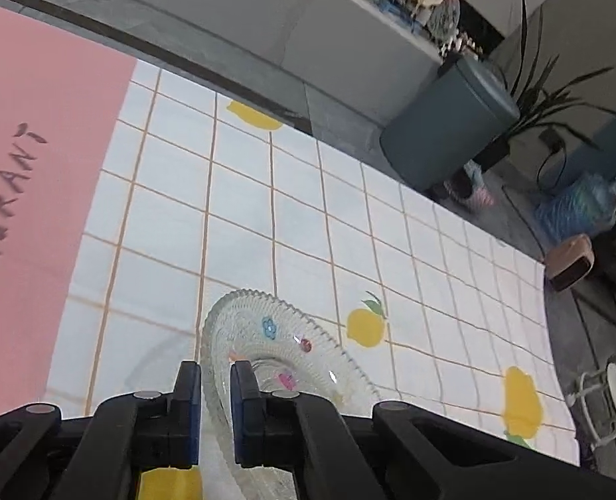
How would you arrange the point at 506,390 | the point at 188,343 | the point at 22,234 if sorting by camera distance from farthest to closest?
the point at 506,390
the point at 188,343
the point at 22,234

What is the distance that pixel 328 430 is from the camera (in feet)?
0.292

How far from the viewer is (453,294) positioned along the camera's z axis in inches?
17.15

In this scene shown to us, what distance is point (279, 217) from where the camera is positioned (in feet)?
1.096

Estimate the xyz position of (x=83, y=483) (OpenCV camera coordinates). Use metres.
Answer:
(-0.032, 0.035, 0.063)

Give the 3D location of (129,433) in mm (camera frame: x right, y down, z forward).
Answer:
(-31, 34, 81)

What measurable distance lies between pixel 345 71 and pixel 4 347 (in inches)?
53.90

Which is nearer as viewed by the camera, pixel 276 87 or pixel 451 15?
pixel 276 87

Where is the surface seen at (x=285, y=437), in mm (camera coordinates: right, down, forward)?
(-4, 40, 99)

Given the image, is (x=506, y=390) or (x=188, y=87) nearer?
(x=188, y=87)

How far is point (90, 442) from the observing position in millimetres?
75

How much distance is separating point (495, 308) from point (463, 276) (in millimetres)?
54

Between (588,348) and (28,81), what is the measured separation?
86.52 inches

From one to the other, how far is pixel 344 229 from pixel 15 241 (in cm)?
23.8

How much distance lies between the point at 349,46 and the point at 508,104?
1.575 feet

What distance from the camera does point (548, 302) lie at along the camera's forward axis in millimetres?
1755

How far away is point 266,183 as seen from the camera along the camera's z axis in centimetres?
34.7

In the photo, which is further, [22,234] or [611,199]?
[611,199]

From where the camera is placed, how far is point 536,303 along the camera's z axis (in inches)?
21.96

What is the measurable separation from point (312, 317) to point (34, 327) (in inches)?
6.55

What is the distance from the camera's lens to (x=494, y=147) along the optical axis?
1656mm

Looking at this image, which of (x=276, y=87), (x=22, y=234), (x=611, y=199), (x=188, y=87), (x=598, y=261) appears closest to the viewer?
(x=22, y=234)

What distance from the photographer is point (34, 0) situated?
0.901 m
